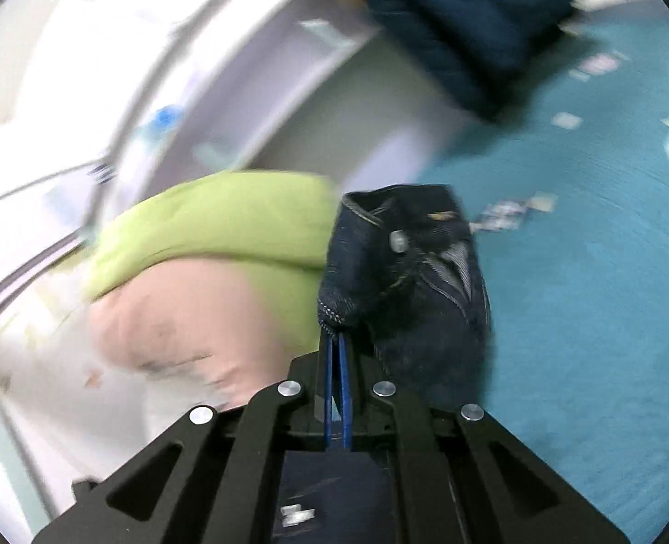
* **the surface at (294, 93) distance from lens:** 68.8 cm
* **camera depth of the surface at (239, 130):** 73.9 cm
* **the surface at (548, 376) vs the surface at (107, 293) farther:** the surface at (107, 293)
